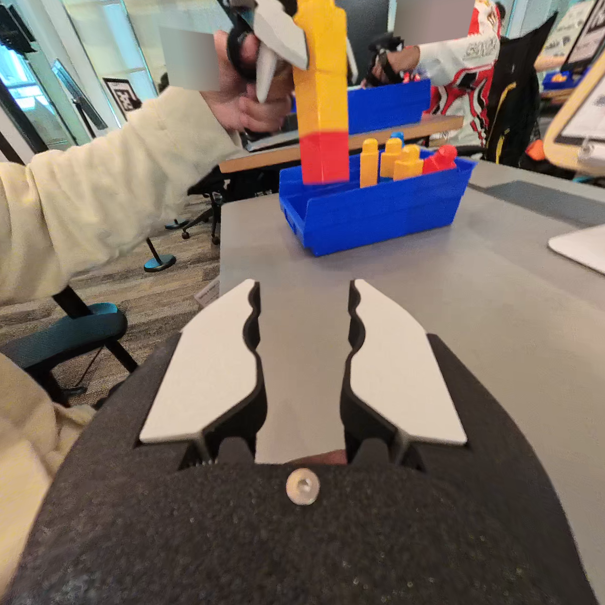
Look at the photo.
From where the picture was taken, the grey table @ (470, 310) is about 12.2 in away.
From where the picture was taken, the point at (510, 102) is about 44.0 in away.
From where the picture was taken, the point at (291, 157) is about 29.7 in away.
